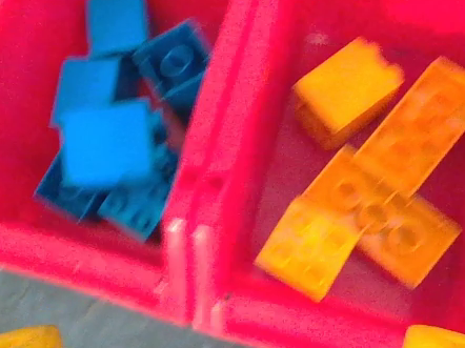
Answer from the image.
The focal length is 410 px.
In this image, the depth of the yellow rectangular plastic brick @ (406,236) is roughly 18.1 centimetres.
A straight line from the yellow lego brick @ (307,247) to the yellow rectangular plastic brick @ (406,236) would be 4.7 centimetres long.
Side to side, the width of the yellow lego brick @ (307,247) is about 3.1 centimetres.
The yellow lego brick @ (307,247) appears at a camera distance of 17.0 centimetres.
